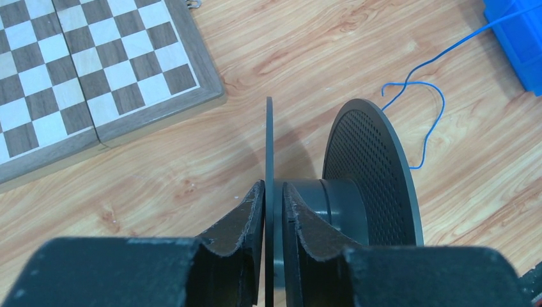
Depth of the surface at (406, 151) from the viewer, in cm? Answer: 33.0 centimetres
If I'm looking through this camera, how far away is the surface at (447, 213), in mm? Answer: 315 millimetres
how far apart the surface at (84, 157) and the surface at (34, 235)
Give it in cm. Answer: 9.6 centimetres
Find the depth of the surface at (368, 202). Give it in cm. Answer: 17.4 centimetres
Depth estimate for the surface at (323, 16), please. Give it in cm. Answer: 36.6 centimetres
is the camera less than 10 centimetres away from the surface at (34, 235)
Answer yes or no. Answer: no
